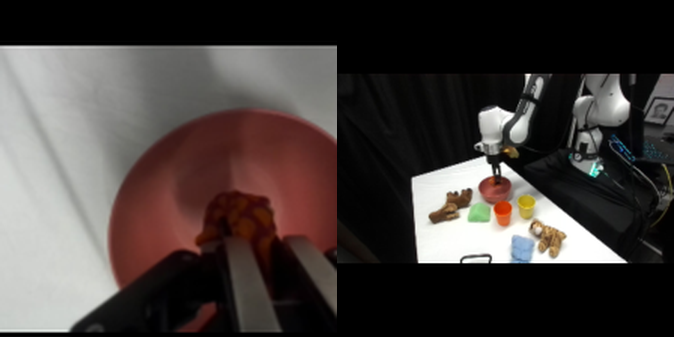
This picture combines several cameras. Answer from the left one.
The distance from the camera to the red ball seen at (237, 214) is 13.0 cm.
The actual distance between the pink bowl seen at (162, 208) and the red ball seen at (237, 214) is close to 10.7 cm.
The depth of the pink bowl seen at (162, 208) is 22.9 cm.
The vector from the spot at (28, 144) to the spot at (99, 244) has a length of 10.1 cm.
